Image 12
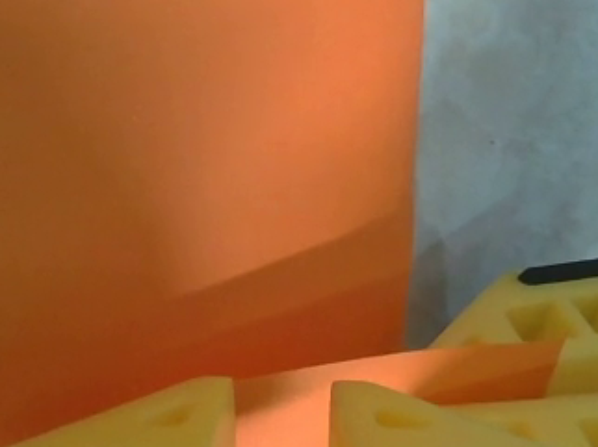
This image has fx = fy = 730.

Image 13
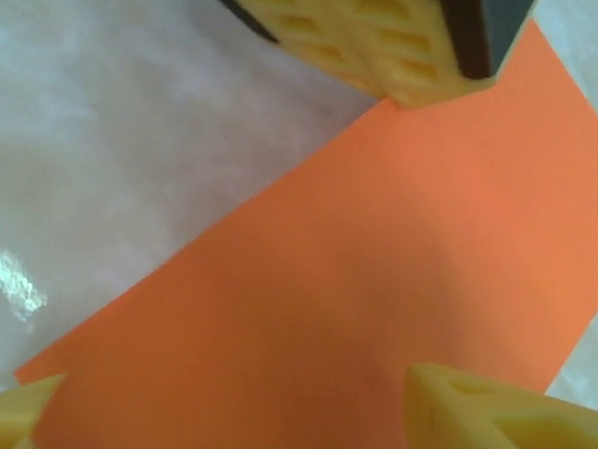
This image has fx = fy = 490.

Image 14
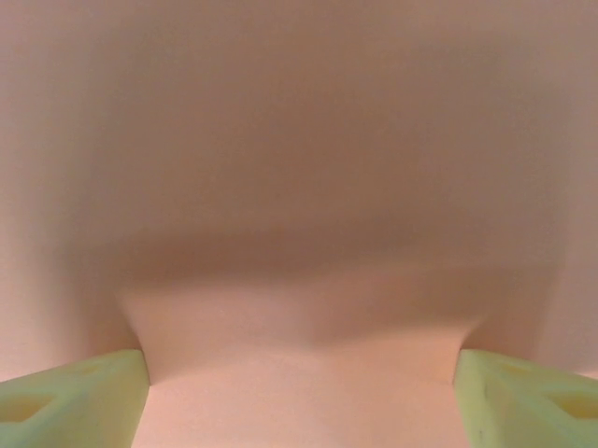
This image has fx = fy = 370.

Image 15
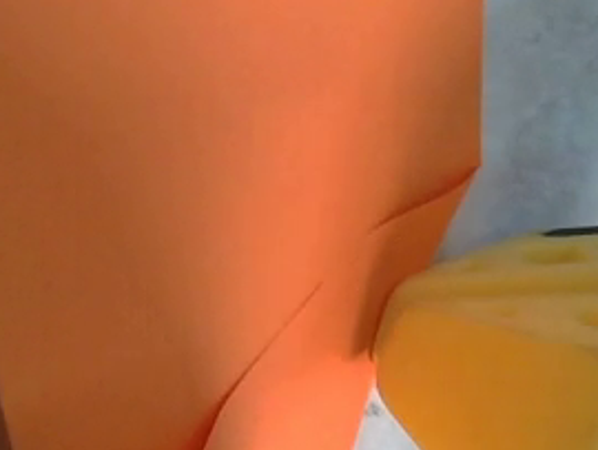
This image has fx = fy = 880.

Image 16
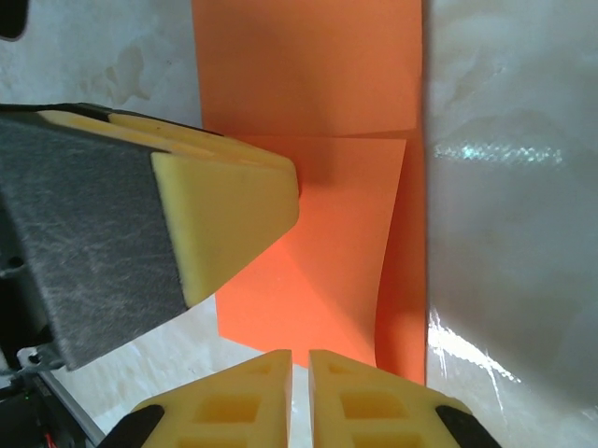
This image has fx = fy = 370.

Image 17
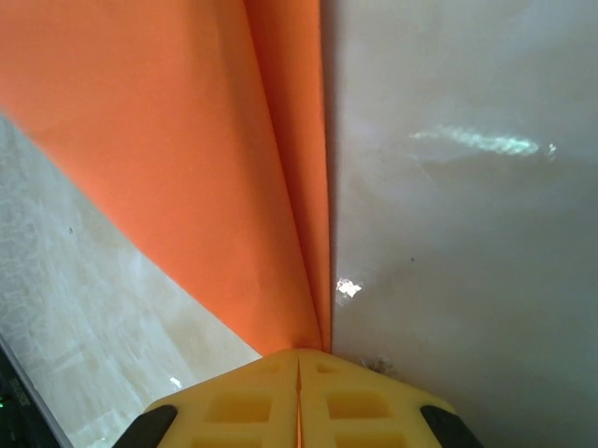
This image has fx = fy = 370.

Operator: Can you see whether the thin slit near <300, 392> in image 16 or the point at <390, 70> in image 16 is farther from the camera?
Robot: The thin slit near <300, 392> in image 16 is deeper.
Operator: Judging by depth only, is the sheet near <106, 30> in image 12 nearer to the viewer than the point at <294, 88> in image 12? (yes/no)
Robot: yes
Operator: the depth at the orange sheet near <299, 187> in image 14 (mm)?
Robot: I'd say 74 millimeters.
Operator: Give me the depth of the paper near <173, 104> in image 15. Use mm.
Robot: It's roughly 85 millimeters from the lens.
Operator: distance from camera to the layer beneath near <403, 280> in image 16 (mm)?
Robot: Roughly 109 millimeters from the viewpoint.
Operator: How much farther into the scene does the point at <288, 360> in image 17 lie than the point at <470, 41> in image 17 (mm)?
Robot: 23 millimeters behind.
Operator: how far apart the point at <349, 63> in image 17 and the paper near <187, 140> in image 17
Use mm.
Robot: Close to 42 millimeters.
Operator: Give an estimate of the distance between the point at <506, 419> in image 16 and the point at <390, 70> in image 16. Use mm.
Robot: They're about 99 millimeters apart.
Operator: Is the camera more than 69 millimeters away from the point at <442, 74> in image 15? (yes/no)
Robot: yes
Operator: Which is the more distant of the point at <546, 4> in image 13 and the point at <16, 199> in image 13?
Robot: The point at <546, 4> in image 13, it's more distant.
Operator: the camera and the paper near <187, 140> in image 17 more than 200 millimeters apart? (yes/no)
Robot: no
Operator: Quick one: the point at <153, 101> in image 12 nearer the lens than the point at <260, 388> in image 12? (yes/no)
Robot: yes
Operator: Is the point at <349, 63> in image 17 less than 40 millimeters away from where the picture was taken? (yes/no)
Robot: no
